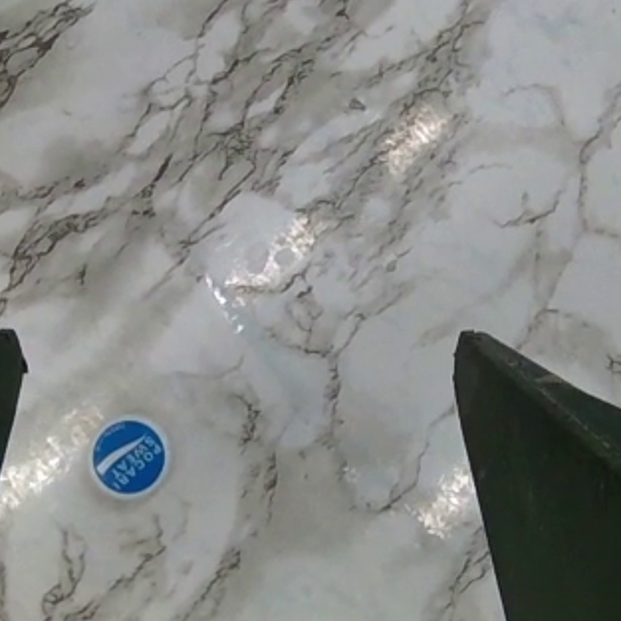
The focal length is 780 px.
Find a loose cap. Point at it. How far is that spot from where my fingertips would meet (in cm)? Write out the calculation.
Where the fingertips would meet: pixel (233, 351), depth ≈ 14.9 cm
Loose cap: pixel (127, 459), depth ≈ 26.6 cm
Forward = object depth - fingertip depth = 26.6 - 14.9 = 11.7 cm
Right of the fingertips ≈ -4.1 cm
Down from the fingertips ≈ 5.2 cm
Distance = sqrt(forward^2 + right^2 + down^2) = sqrt(11.7^2 + (-4.1)^2 + 5.2^2) = 13.4 cm
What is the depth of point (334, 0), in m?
0.34
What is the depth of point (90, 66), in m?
0.32
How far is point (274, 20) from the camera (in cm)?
33.1
